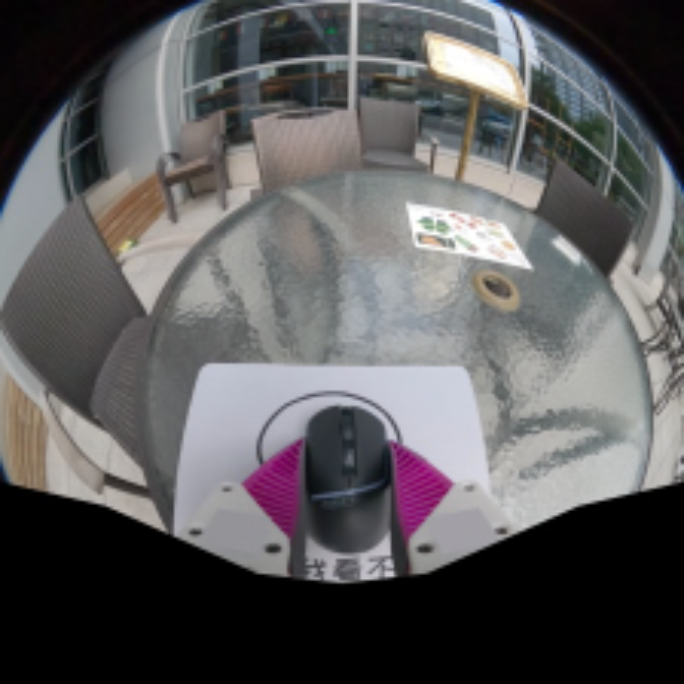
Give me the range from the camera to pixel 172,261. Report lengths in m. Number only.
1.671
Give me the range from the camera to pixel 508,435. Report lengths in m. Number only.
0.203
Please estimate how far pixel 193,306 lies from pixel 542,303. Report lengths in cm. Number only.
47.6
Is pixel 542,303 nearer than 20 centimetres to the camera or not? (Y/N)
N
